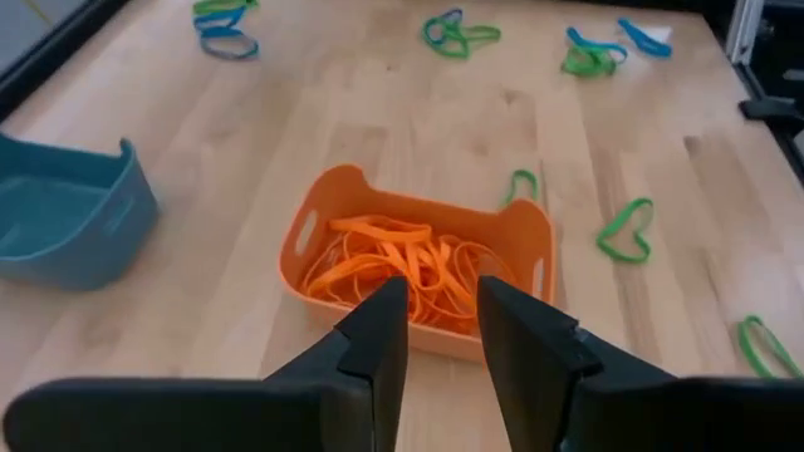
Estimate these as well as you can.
Estimate how far the orange basket seen at 515,230 sits to the left or right of the gripper tips. Answer in m. 0.063 m right
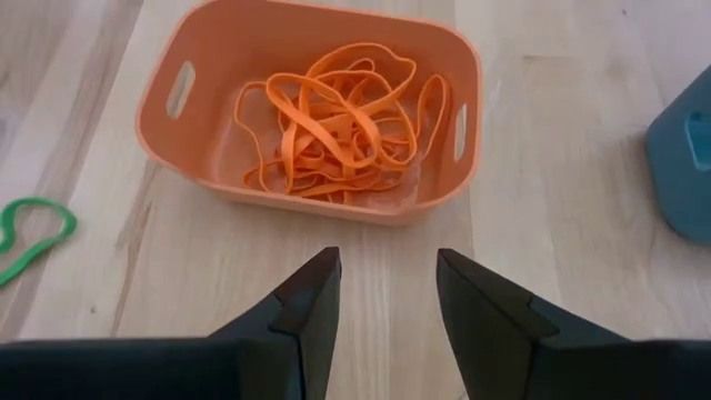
Estimate how far the dark teal basket seen at 680,129 sits to the left or right of the gripper tips. Answer in m. 0.168 m right
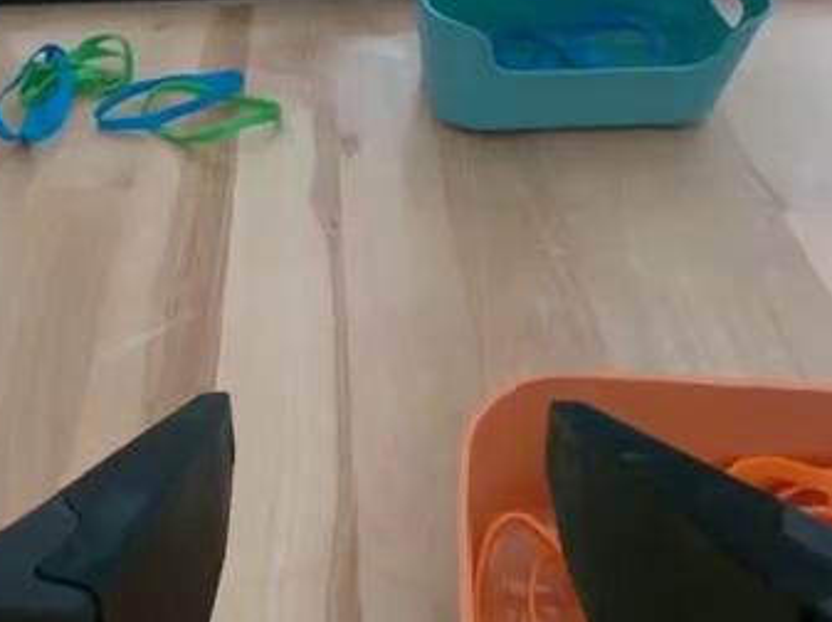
Estimate how far the turquoise basket seen at 645,75 sits to the left or right of the gripper tips. Answer in m. 0.133 m right
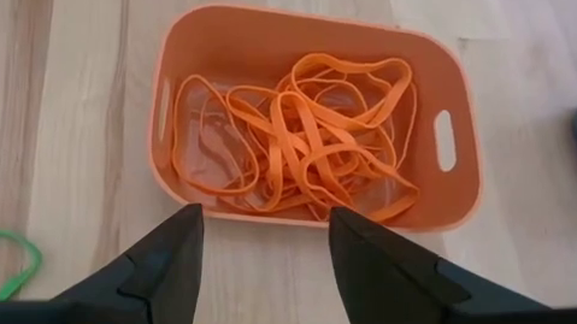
Estimate how far the orange basket seen at 239,45 sits to the left or right of the gripper tips. Answer in m. 0.007 m left
